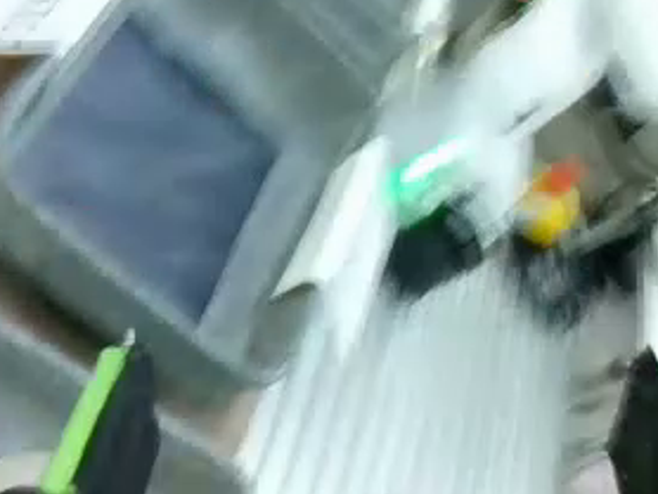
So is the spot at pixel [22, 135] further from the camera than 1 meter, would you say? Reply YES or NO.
NO
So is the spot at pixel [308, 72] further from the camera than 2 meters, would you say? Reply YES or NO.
NO
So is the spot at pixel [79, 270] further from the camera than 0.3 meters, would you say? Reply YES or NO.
YES
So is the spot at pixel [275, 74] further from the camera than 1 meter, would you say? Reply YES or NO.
NO
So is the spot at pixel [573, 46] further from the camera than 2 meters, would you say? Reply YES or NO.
NO
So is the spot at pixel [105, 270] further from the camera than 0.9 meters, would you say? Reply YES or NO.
NO
